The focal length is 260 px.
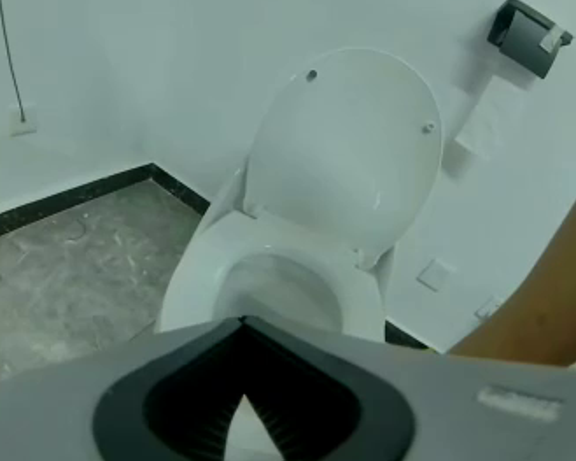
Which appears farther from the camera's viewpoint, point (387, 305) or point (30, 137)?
point (387, 305)

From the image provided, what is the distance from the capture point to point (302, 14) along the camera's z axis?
2.097 ft

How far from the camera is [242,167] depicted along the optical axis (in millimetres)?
567

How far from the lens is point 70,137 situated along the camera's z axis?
0.692 meters

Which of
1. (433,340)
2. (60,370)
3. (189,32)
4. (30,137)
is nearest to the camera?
(60,370)

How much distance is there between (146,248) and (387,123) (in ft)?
2.892

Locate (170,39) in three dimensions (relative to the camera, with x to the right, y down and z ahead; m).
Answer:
(-0.433, -0.747, 0.797)

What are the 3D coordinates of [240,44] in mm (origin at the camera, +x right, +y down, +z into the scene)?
(-136, -619, 741)

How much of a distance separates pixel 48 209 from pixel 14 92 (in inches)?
18.47

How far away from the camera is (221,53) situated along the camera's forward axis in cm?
77.6

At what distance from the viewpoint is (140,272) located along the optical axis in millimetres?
823

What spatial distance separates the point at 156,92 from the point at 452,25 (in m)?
1.066

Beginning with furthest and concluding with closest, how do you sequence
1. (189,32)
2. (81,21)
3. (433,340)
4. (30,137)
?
1. (433,340)
2. (189,32)
3. (30,137)
4. (81,21)

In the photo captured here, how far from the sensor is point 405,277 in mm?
907

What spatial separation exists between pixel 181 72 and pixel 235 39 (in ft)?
0.916

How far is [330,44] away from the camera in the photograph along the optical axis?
2.171ft

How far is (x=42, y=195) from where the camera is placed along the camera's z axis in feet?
2.294

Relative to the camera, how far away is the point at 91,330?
606mm

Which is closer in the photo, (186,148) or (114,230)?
(114,230)

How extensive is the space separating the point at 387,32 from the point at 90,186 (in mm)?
1189

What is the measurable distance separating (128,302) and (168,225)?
1.322ft

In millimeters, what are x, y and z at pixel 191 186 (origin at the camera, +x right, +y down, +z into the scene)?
(-428, -193, 1114)

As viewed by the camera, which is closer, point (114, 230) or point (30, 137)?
point (30, 137)
